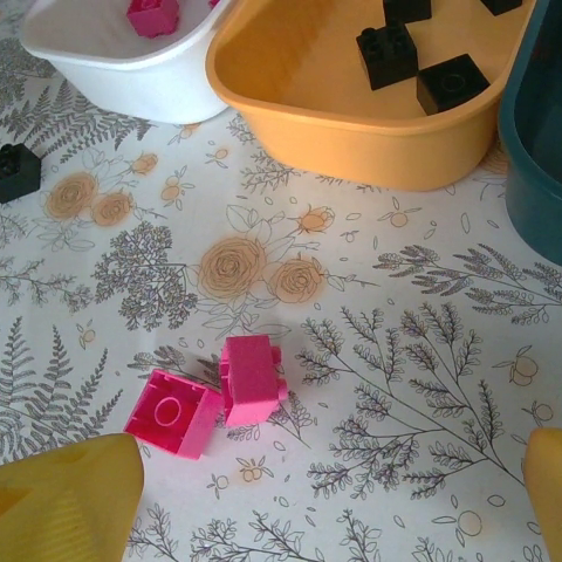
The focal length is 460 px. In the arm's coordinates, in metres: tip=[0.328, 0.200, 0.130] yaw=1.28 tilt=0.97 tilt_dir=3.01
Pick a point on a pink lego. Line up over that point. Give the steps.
Pink lego: pixel (175, 415)
Where the gripper would land: (392, 497)
Offset right in the image ≈ -0.093 m
Offset up in the image ≈ 0.035 m
Image right, in the arm's axes = (cos(yaw), sin(yaw)) = (cos(1.28), sin(1.28)) = (0.287, 0.958)
Image up, in the arm's axes = (-sin(yaw), cos(yaw)) = (-0.958, 0.287)
Move = offset right × image right + offset up × image up = -0.093 × (0.287, 0.958) + 0.035 × (-0.958, 0.287) = (-0.060, -0.079) m
Goal = tip + move = (0.328, 0.200) + (-0.060, -0.079) = (0.268, 0.121) m
Distance to move = √((-0.060)² + (-0.079)²) = 0.099 m
Lined up to begin with (within 0.02 m)? 0.099 ≥ 0.02, so no
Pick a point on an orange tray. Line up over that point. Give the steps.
Orange tray: pixel (283, 57)
Where the gripper would land: (392, 497)
Offset right in the image ≈ -0.046 m
Offset up in the image ≈ 0.261 m
Image right, in the arm's axes = (cos(yaw), sin(yaw)) = (cos(1.28), sin(1.28)) = (0.287, 0.958)
Image up, in the arm's axes = (-sin(yaw), cos(yaw)) = (-0.958, 0.287)
Move = offset right × image right + offset up × image up = -0.046 × (0.287, 0.958) + 0.261 × (-0.958, 0.287) = (-0.263, 0.031) m
Goal = tip + move = (0.328, 0.200) + (-0.263, 0.031) = (0.065, 0.231) m
Distance to move = √((-0.263)² + 0.031²) = 0.265 m
Lined up to begin with (within 0.02 m)? 0.265 ≥ 0.02, so no
